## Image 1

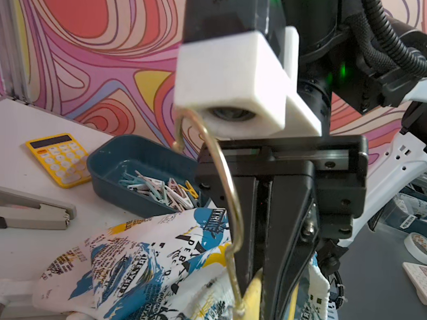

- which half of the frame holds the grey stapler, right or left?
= left
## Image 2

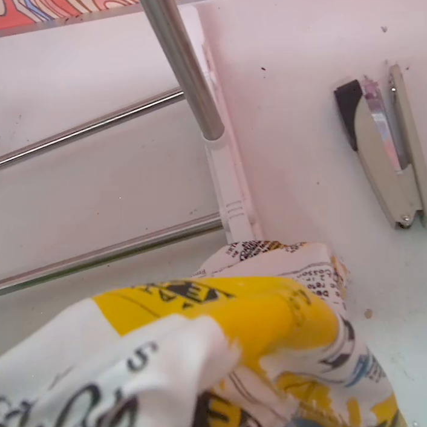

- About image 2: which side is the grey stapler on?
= right
